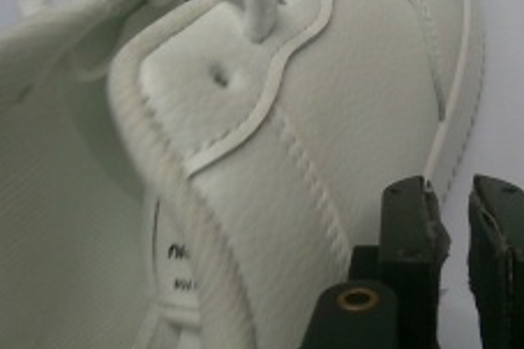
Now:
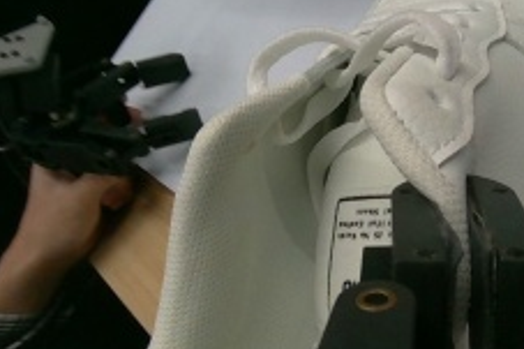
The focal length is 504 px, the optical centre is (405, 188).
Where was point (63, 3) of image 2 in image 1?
out of view
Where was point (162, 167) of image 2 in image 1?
out of view
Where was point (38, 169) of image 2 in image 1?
out of view
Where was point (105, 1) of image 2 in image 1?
out of view
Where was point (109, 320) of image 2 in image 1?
out of view
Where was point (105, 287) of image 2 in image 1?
out of view
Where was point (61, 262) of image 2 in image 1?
out of view
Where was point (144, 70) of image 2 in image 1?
out of view
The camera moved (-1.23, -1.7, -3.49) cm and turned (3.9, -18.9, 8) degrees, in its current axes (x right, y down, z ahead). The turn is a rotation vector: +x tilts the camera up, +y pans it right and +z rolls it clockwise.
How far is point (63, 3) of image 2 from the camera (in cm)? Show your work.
Same point in image 1: out of view, so can't triangulate
Estimated depth: about 107.2 cm
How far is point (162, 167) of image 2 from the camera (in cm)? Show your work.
Same point in image 1: out of view, so can't triangulate
Estimated depth: about 40.6 cm
